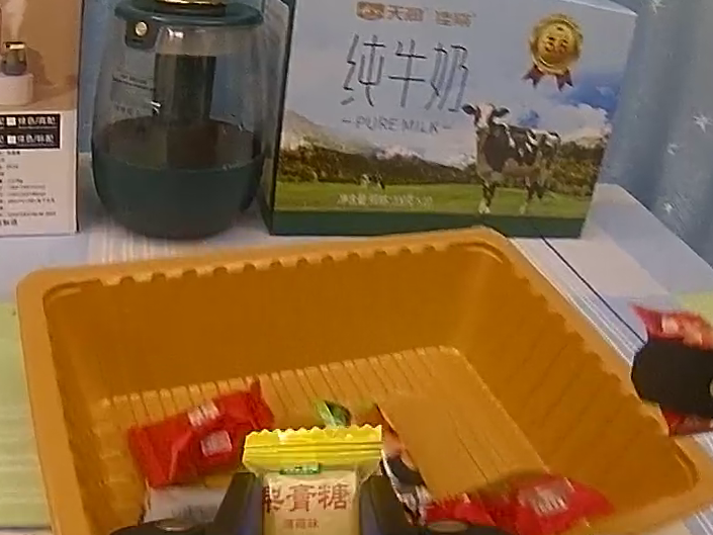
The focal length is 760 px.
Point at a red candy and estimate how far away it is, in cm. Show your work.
Location: (202, 442)
Opposite edges: (139, 464), (271, 413)
Size in pixels = sqrt((271 - 139)^2 + (464 - 413)^2) = 142 px
Physical size: about 6.5 cm
Depth = focal length * physical size / size in pixels = 760 * 6.5 / 142 = 34.8 cm
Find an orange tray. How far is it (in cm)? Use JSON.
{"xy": [483, 364], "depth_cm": 42.5}
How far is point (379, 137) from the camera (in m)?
0.53
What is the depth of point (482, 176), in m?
0.57
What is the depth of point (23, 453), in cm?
33.7
